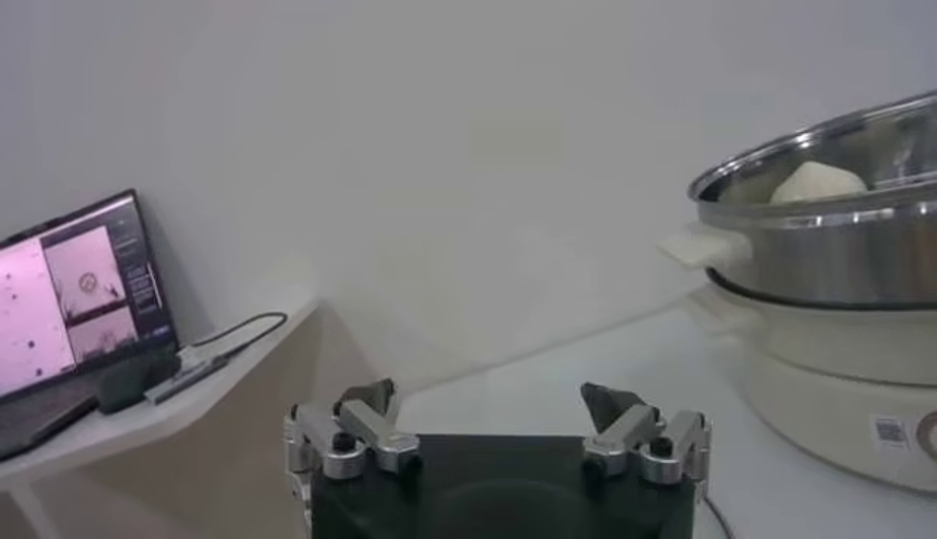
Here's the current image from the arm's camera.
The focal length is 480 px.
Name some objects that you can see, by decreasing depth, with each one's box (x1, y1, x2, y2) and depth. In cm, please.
- black laptop: [0, 190, 177, 460]; 72.2 cm
- white electric steamer pot: [662, 92, 937, 492]; 30.4 cm

